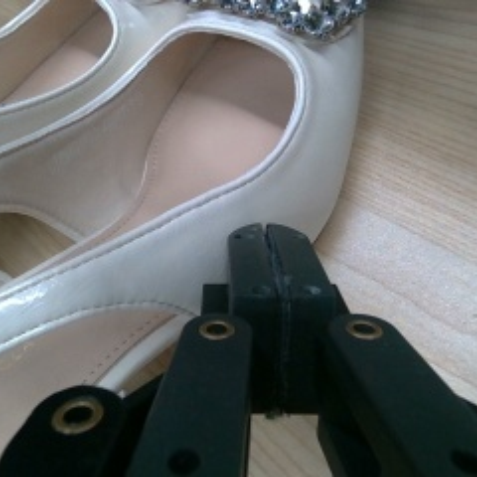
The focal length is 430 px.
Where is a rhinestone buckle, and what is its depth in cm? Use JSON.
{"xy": [299, 20], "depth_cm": 13.2}
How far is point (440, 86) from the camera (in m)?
0.144
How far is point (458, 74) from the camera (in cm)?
14.3
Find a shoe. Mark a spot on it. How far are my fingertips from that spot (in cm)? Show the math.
Where the fingertips would meet: at (263, 263), depth ≈ 11.2 cm
Shoe: at (205, 152), depth ≈ 16.6 cm
Ahead = object depth - fingertip depth = 16.6 - 11.2 = 5.4 cm
Right of the fingertips ≈ -1.8 cm
Down from the fingertips ≈ -4.0 cm
Straight-line distance = √(ahead² + right² + down²) = √(5.4² + (-1.8)² + (-4.0)²) = 7.0 cm
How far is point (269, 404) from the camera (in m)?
0.082
